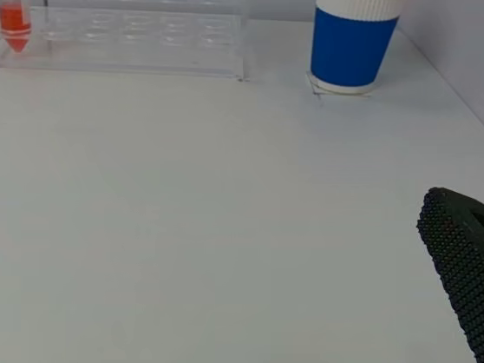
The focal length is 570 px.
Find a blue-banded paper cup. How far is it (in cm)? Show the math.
Position in the image: (357, 13)
Edges: (314, 27), (392, 33)
Span in the image = √((392 - 314)² + (33 - 27)²) = 78 px
Real span ≈ 6.4 cm
Distance = focal length · real span / span in the image = 570 · 6.4 / 78 = 46.8 cm
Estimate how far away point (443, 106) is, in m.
0.492
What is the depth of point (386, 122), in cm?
46.5
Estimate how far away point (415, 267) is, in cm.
32.4
